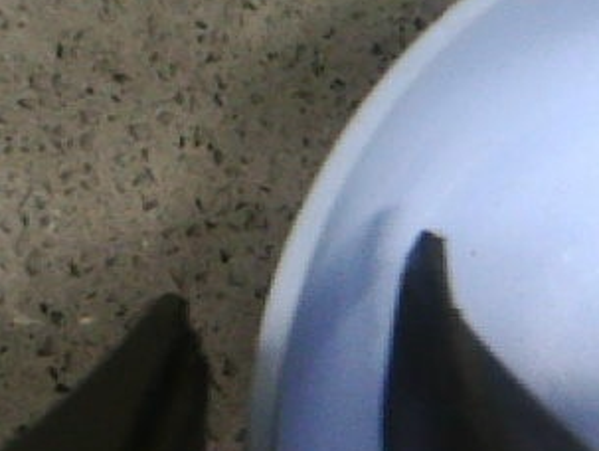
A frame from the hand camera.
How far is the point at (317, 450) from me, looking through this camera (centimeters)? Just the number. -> 11.8
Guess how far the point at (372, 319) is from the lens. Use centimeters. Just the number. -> 13.0
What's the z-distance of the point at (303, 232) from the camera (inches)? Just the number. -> 4.0
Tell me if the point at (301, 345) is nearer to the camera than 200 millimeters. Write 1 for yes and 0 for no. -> 1
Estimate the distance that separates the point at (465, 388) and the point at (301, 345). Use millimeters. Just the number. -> 21
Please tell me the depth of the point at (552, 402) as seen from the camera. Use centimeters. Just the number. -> 15.5
